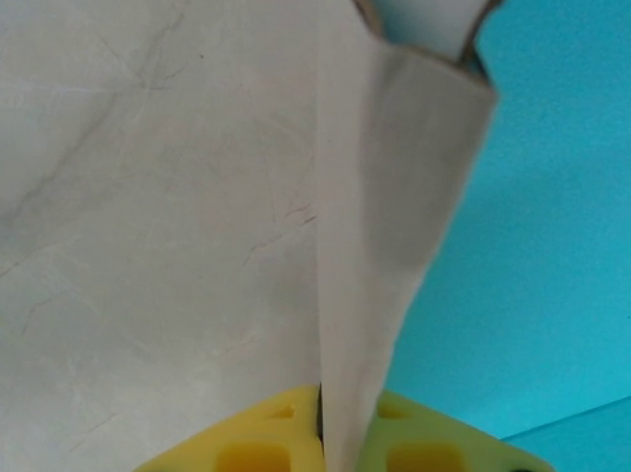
how about the point at [453, 393], is it farther than 0.4 m from the camera
No
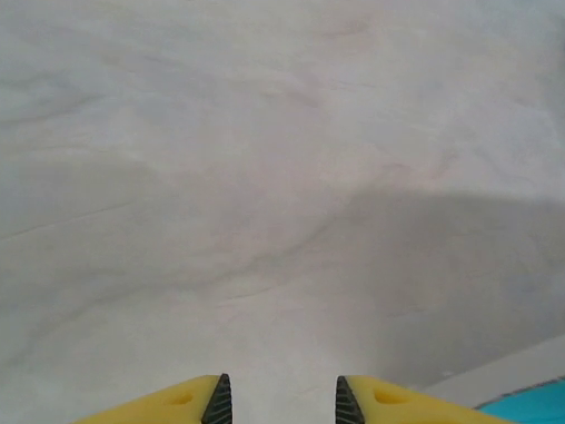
how about the point at [488, 124], is it farther than 0.67 m from the camera
No
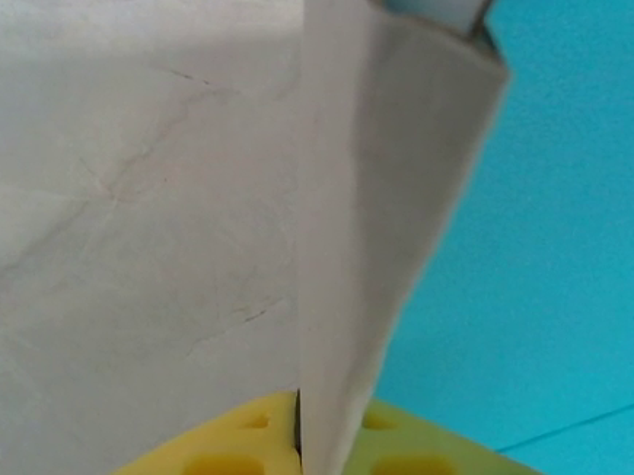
how about the point at [529, 472], is it farther than 0.09 m from the camera
No
